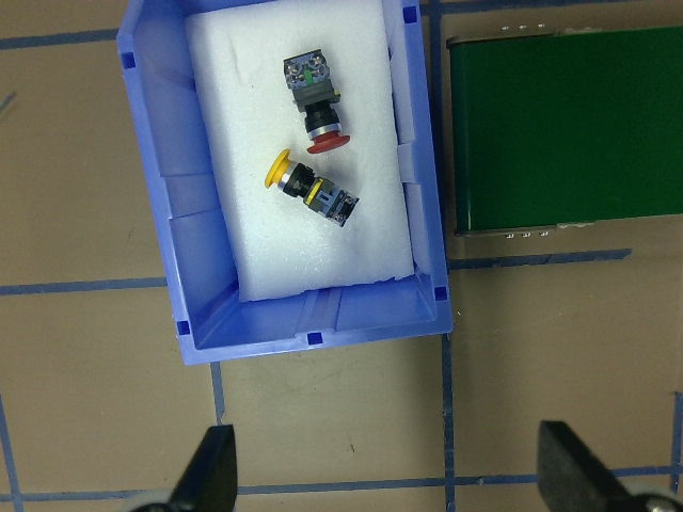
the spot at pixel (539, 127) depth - 15.7 in
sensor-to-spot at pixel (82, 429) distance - 21.1 in
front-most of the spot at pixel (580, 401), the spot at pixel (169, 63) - the spot at pixel (169, 63)
